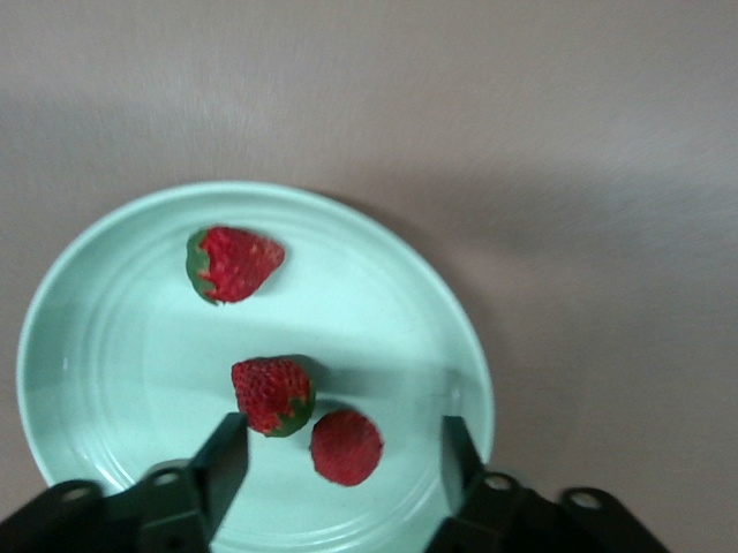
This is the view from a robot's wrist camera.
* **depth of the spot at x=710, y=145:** 6.9in
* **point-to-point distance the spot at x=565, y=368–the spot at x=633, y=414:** 1.6in
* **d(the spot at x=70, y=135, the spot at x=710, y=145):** 10.3in
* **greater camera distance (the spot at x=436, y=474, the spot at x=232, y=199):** The spot at x=436, y=474
